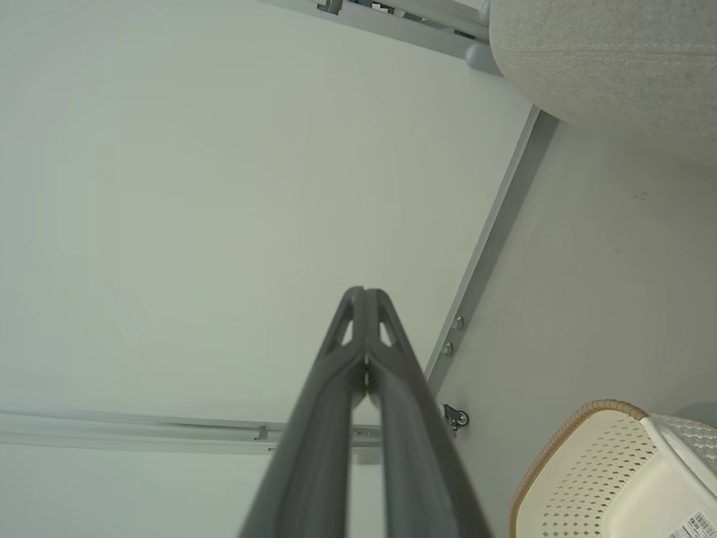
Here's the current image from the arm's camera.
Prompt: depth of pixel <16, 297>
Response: 603 mm.

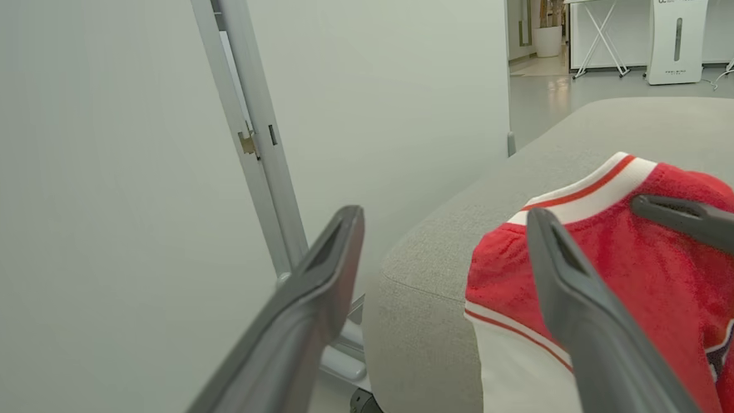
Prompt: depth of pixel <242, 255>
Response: 684 mm.

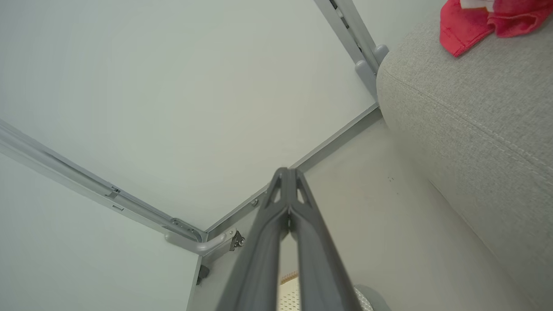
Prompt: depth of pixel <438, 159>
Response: 264 mm.

